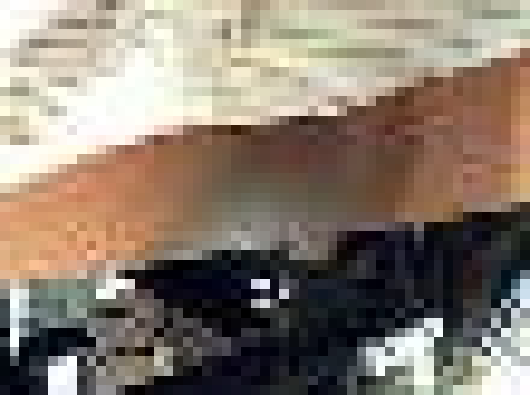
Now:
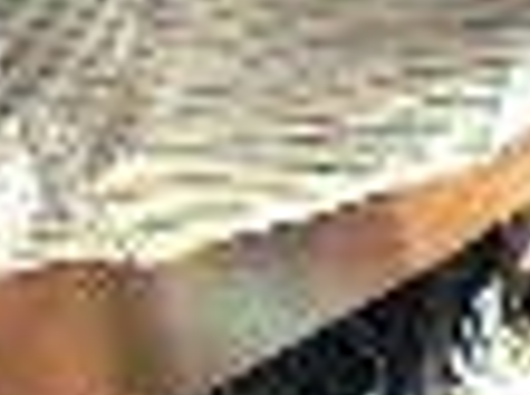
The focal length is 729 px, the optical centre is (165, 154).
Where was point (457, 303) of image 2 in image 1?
[503, 276]
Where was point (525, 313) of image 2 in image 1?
out of view
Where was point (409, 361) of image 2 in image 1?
[445, 324]
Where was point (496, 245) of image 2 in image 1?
out of view
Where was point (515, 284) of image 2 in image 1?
out of view
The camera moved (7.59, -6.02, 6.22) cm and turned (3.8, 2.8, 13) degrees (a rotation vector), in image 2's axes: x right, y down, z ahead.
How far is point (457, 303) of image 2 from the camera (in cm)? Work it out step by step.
Match in image 1: (503, 276)
Lens distortion: too large to triangulate
Estimated depth ≈ 97.2 cm
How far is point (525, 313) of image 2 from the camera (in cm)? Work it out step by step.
Match in image 1: out of view, so can't triangulate
Estimated depth ≈ 95.9 cm
